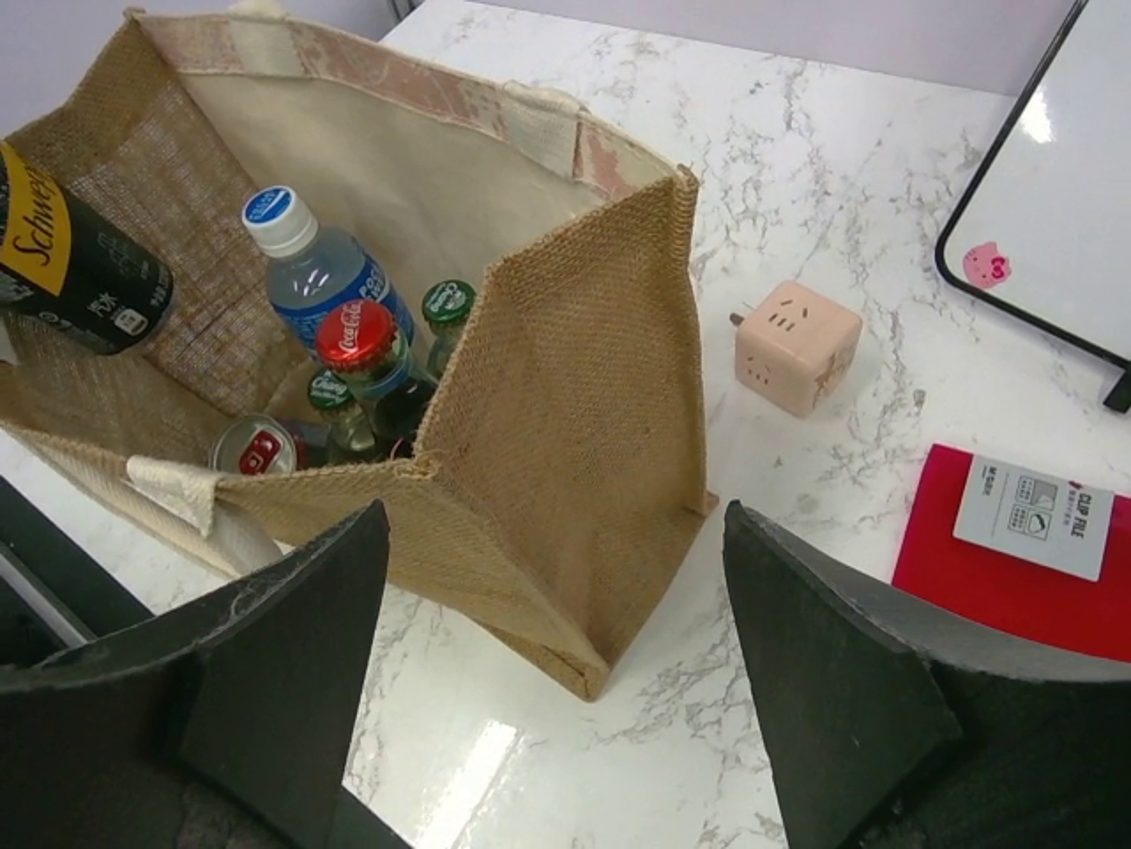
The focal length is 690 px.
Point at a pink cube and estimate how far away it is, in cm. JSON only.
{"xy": [796, 345], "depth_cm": 41.4}
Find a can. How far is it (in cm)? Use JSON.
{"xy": [257, 446], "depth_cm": 35.5}
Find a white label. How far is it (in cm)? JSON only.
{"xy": [1034, 517], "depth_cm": 37.9}
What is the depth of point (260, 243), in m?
0.338
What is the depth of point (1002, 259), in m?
0.434
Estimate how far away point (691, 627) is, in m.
0.397
